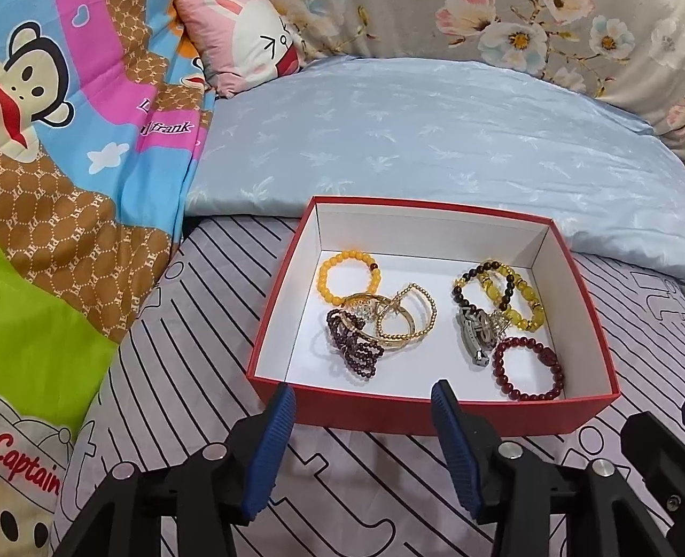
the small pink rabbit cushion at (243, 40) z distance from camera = 638 mm.
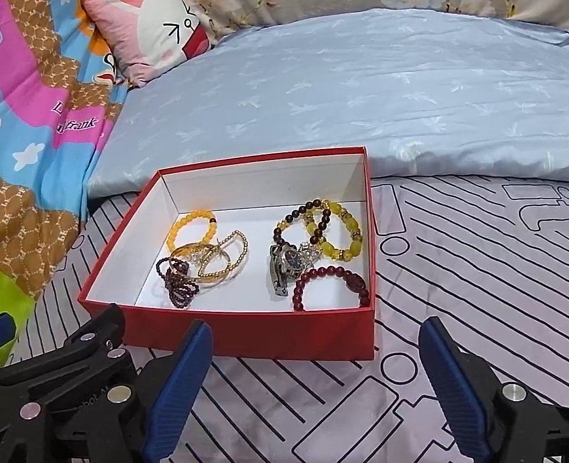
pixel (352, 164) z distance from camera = 324 mm.
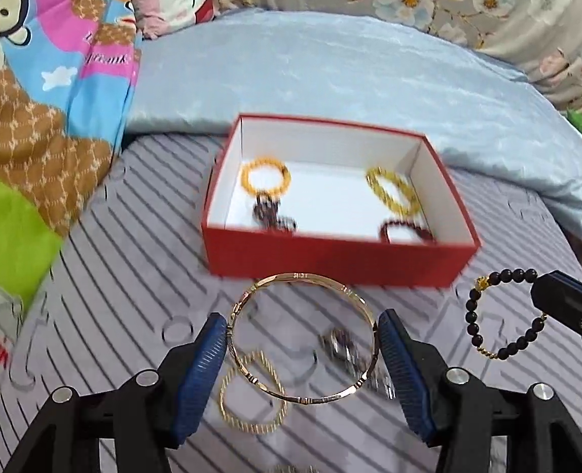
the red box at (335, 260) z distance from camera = 243 mm.
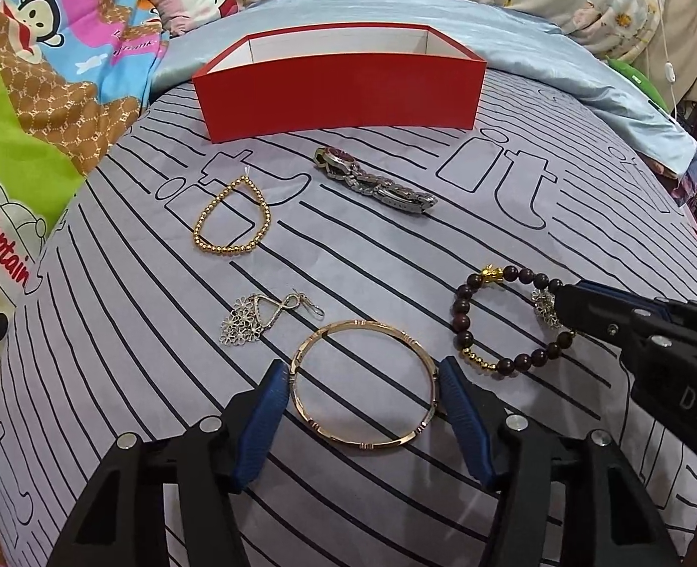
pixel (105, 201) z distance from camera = 198 mm.
